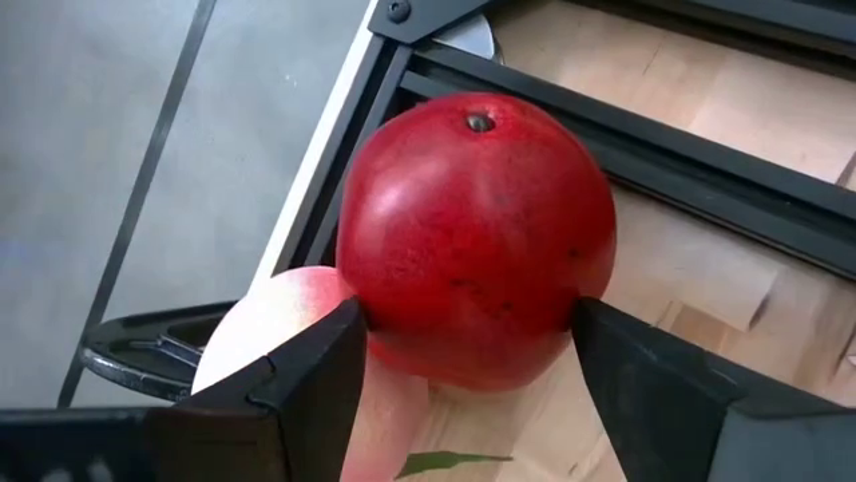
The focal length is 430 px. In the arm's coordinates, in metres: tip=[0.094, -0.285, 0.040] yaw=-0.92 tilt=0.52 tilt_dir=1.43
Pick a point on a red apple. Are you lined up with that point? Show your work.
Red apple: at (475, 241)
Going straight down, the gripper lands at: (479, 314)
Gap right in the picture ≈ 0.004 m
Gap up in the picture ≈ 0.018 m
Picture right, in the arm's axes = (cos(yaw), sin(yaw)) = (cos(-0.92), sin(-0.92)) = (0.606, -0.796)
Picture up, in the arm's axes = (-sin(yaw), cos(yaw)) = (0.796, 0.606)
Move = gap right × picture right + gap up × picture up = 0.004 × (0.606, -0.796) + 0.018 × (0.796, 0.606) = (0.017, 0.008) m
Goal = tip + move = (0.094, -0.285) + (0.017, 0.008) = (0.111, -0.277) m
Distance to move = √(0.017² + 0.008²) = 0.019 m
Lined up (within 0.02 m)? 0.019 < 0.02, so yes
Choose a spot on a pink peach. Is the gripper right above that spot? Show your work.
Pink peach: at (284, 305)
Going straight down, the gripper lands at: (479, 314)
Gap right in the picture ≈ -0.054 m
Gap up in the picture ≈ 0.000 m
Picture right, in the arm's axes = (cos(yaw), sin(yaw)) = (cos(-0.92), sin(-0.92)) = (0.606, -0.796)
Picture up, in the arm's axes = (-sin(yaw), cos(yaw)) = (0.796, 0.606)
Move = gap right × picture right + gap up × picture up = -0.054 × (0.606, -0.796) + 0.000 × (0.796, 0.606) = (-0.033, 0.043) m
Goal = tip + move = (0.094, -0.285) + (-0.033, 0.043) = (0.061, -0.242) m
Distance to move = √((-0.033)² + 0.043²) = 0.054 m
Lined up (within 0.02 m)? 0.054 ≥ 0.02, so no
